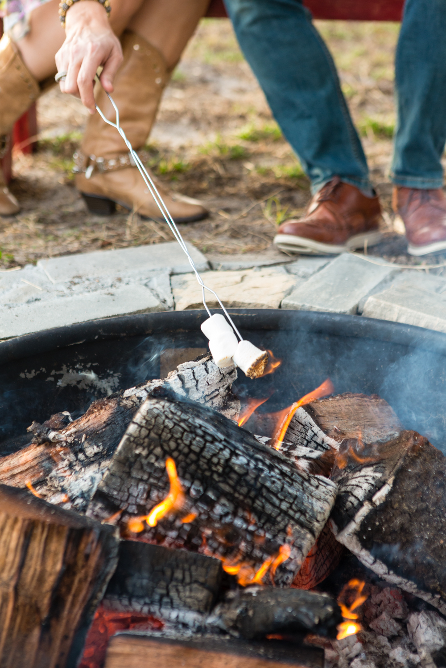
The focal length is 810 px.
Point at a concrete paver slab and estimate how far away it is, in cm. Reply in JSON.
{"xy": [123, 261], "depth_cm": 136.8}
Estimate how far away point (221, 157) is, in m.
2.136
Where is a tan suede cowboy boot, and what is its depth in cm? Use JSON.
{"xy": [136, 124], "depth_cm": 168.4}
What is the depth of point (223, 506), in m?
0.896
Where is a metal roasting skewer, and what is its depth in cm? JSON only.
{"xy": [163, 211], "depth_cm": 110.2}
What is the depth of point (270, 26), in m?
1.506
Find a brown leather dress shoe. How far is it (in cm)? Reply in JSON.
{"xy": [333, 221], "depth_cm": 148.5}
